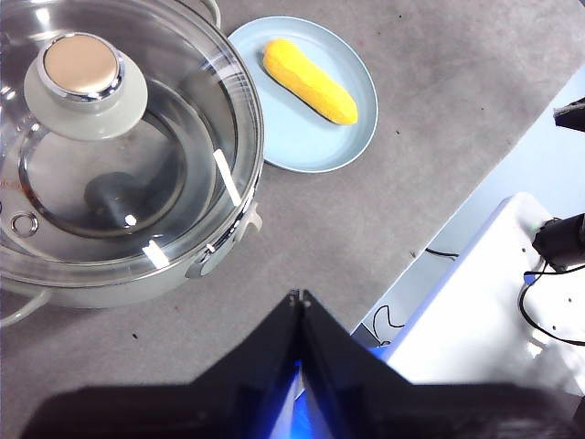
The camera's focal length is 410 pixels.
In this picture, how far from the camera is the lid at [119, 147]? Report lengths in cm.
I'd say 36.1 cm.
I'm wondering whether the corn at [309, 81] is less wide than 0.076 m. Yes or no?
yes
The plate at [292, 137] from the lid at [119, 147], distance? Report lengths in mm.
Looks like 195 mm.
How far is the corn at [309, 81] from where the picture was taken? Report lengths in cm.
47.1 cm, roughly.
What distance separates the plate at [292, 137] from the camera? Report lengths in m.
Estimated at 0.483 m.
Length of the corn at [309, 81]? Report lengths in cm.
My estimate is 13.4 cm.
